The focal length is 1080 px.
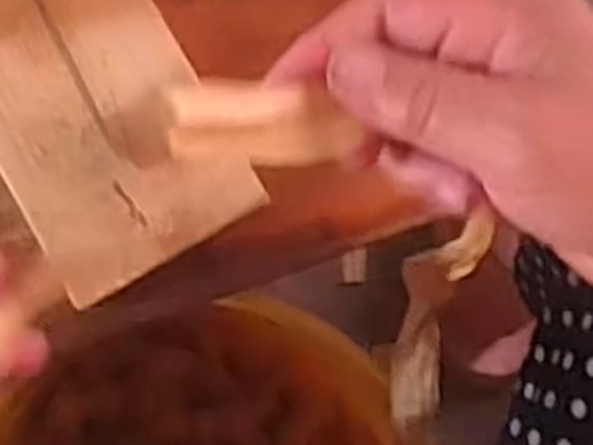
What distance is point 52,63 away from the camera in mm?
365

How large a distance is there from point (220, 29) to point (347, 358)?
28.7 cm

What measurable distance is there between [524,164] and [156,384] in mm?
439

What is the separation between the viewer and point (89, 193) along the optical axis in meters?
0.36

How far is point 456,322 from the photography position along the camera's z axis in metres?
0.80

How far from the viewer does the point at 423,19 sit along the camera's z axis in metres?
0.30

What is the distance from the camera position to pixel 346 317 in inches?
32.92

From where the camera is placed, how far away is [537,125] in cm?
26.9

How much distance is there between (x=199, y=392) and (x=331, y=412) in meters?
0.08

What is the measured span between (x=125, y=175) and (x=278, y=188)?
5.5 cm

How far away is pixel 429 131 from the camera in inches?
11.19

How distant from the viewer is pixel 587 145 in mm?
270

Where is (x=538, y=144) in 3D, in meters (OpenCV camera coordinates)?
(0.058, -0.019, 0.270)

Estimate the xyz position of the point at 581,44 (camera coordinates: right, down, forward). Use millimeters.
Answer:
(71, -45, 279)

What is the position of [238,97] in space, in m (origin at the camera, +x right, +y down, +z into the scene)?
(-0.015, -0.034, 0.287)

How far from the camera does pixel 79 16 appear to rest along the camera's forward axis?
1.197ft
